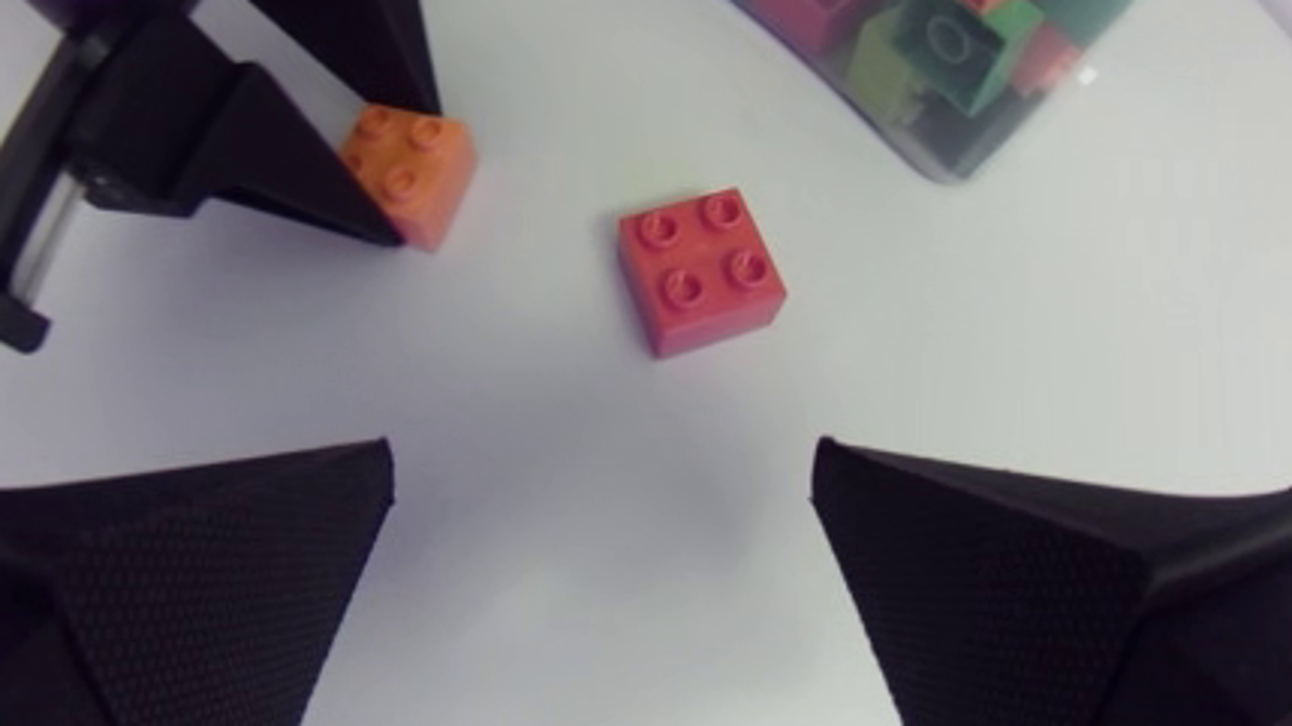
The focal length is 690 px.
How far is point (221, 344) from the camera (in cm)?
16.8
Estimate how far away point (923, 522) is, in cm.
7.3
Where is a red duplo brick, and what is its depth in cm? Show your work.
Position in the image: (703, 275)
Edges: (633, 292), (765, 250)
Apparent size = sqrt((765 - 633)^2 + (292 - 250)^2) = 139 px
Physical size ≈ 3.2 cm
Distance from the camera = focal length * physical size / apparent size = 690 * 3.2 / 139 = 15.9 cm
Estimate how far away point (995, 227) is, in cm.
18.6
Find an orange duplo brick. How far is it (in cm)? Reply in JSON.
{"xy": [408, 152], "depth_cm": 17.0}
